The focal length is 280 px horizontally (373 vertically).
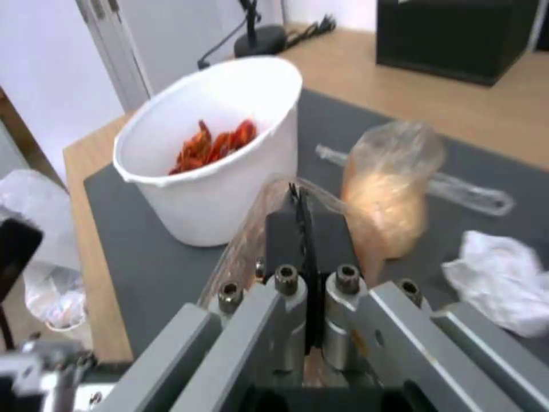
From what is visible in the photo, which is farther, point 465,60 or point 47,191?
point 47,191

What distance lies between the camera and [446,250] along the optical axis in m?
0.250

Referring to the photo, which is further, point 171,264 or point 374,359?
point 171,264

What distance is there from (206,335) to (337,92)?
48.6cm

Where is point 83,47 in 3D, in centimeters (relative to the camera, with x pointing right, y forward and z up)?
(-55.7, 79.9, 34.1)

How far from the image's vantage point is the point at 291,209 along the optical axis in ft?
0.418

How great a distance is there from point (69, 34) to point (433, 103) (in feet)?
3.059

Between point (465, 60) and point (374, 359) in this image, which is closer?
point (374, 359)

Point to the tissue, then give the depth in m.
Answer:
(504, 280), 0.183 m

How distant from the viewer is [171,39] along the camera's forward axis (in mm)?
978

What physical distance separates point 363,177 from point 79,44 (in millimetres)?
900

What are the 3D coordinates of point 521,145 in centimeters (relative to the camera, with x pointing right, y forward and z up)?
(27.9, 31.4, 5.0)

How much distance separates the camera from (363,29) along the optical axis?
27.33 inches

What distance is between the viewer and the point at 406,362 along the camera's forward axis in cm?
6.6

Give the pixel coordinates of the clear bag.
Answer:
(389,188)

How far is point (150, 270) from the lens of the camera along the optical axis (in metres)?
0.314

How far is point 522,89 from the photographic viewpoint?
0.384m

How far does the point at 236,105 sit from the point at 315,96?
0.155 m

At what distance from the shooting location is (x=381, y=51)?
53.8 cm
